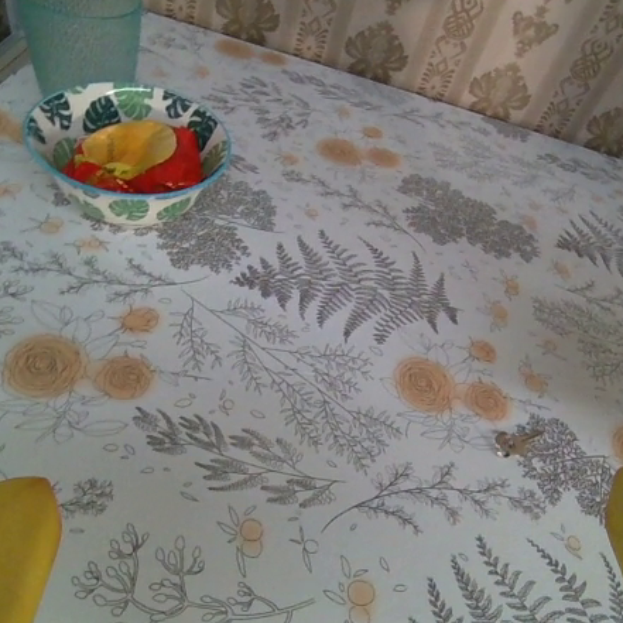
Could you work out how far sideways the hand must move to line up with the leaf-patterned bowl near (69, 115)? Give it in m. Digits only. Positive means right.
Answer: -0.168
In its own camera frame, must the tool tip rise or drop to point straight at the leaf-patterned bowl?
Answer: up
